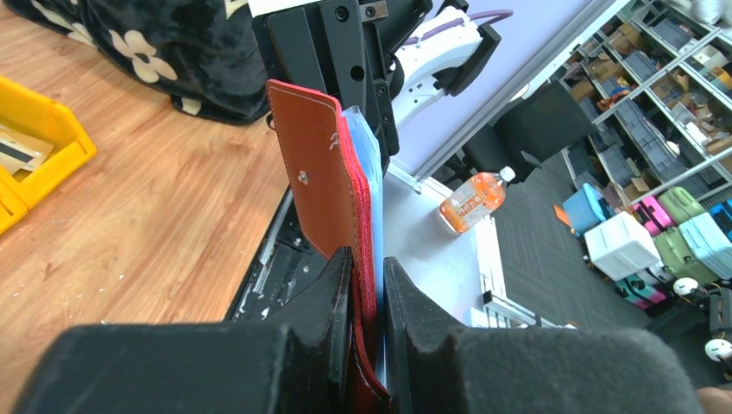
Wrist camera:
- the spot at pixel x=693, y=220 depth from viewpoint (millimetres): 3343
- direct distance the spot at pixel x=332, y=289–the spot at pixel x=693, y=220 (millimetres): 4368
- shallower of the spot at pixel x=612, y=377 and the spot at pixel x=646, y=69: spot at pixel x=612, y=377
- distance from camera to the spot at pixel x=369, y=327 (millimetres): 112
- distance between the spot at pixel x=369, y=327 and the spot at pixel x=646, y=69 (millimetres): 6060
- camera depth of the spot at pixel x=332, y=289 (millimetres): 100
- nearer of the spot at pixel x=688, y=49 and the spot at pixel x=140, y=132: spot at pixel x=140, y=132
